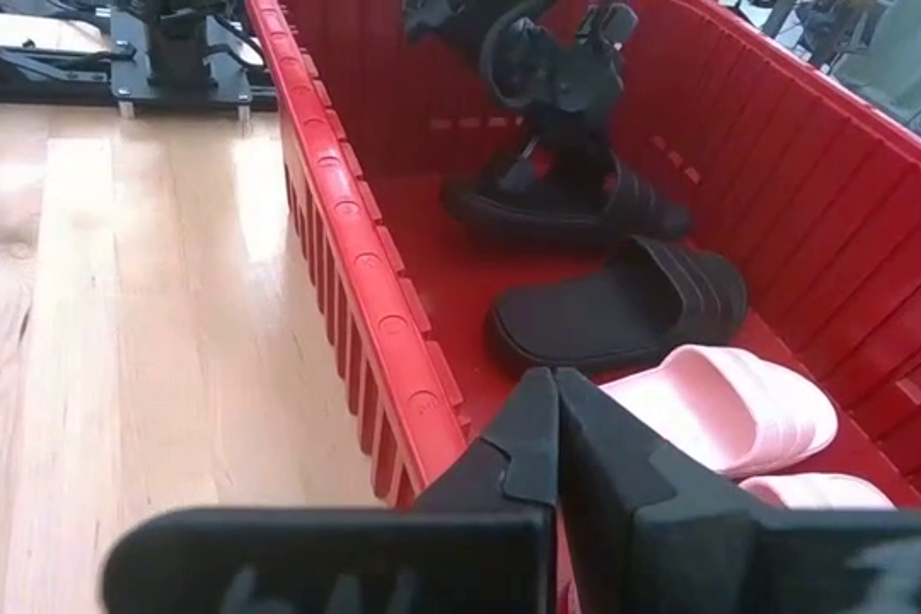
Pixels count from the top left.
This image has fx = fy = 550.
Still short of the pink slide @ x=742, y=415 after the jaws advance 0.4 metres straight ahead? No
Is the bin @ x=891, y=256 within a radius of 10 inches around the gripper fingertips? No
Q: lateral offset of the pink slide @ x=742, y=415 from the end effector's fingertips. Right by 15.5 centimetres
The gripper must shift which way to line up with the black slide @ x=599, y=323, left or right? Right
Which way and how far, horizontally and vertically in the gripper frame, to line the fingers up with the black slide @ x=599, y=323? Right by 6.3 centimetres, down by 11.6 centimetres
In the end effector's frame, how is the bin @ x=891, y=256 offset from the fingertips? Right by 29.3 centimetres, down by 6.0 centimetres, forward by 32.6 centimetres
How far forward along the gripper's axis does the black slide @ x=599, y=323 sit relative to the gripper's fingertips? Approximately 32.4 centimetres
